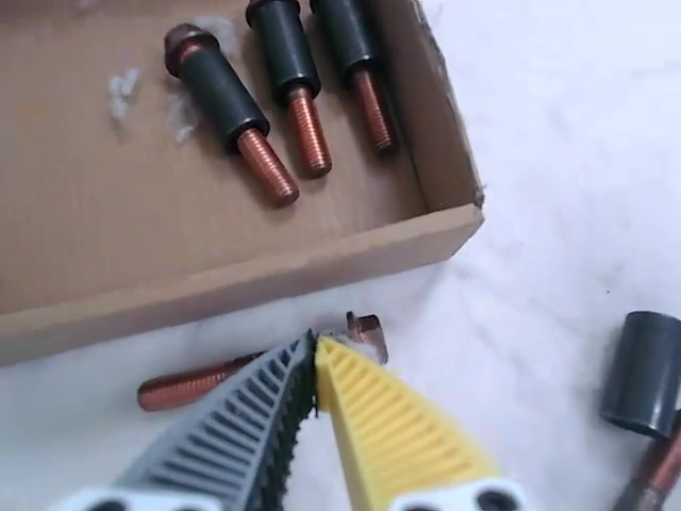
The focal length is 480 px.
Question: The spot at pixel (404, 472) vs the spot at pixel (619, 157): is the first one nearer the camera?
Answer: yes

Question: The spot at pixel (617, 132) vs the spot at pixel (590, 396): is the first one nearer the camera?
Answer: no

Question: The spot at pixel (322, 26) is how far from the camera? Round it.
Answer: approximately 21 cm

